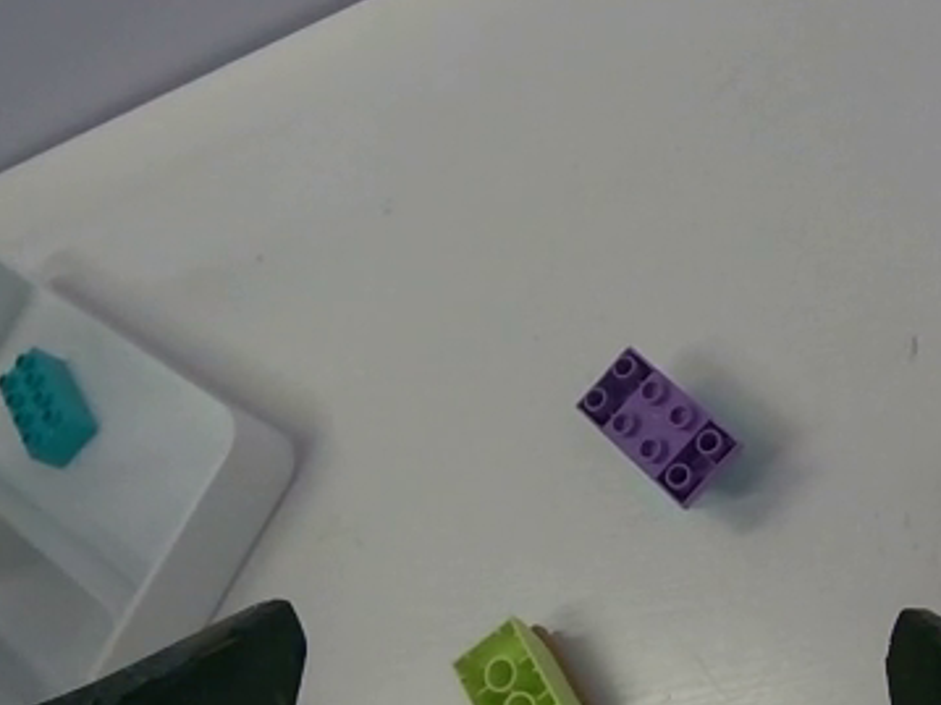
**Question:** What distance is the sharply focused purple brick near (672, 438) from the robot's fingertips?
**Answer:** 23 centimetres away.

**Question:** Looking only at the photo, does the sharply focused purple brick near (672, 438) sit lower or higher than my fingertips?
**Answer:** In the photo, the sharply focused purple brick near (672, 438) appears higher than the fingertips.

